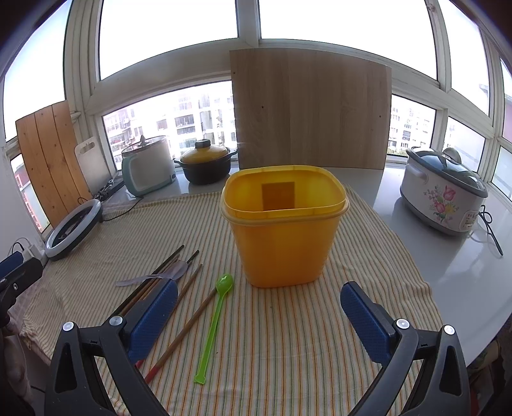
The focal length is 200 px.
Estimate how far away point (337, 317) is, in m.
0.225
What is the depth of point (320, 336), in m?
0.208
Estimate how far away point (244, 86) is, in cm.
49.4
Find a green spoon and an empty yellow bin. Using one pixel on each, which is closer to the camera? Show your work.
Green spoon: pixel (213, 323), depth ~ 23.2 cm
Empty yellow bin: pixel (283, 224), depth ~ 18.7 cm
Comparison: 18.7 < 23.2
Closer: empty yellow bin
